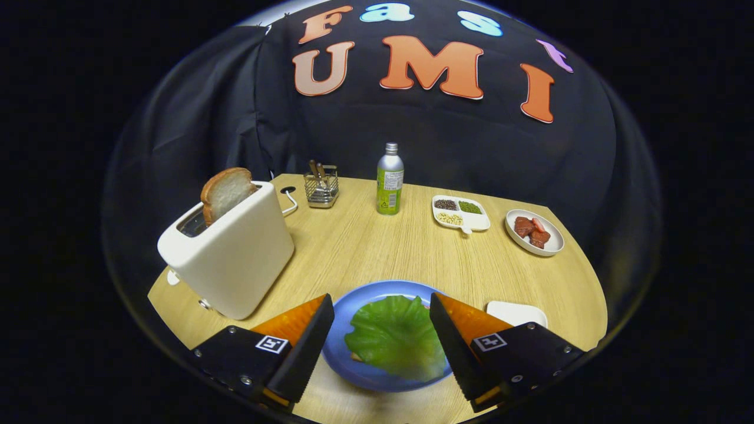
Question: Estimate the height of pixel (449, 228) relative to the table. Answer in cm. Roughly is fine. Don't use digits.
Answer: zero centimetres

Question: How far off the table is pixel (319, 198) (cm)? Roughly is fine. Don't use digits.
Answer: three centimetres

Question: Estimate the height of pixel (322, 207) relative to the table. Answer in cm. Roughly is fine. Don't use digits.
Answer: zero centimetres

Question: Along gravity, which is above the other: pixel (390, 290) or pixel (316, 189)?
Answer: pixel (316, 189)

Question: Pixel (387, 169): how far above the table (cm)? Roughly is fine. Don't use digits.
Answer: fourteen centimetres

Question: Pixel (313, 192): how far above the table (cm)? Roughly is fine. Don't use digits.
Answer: five centimetres

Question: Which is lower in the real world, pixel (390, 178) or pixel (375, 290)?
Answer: pixel (375, 290)

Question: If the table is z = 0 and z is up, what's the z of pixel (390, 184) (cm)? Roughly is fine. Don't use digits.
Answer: ten centimetres

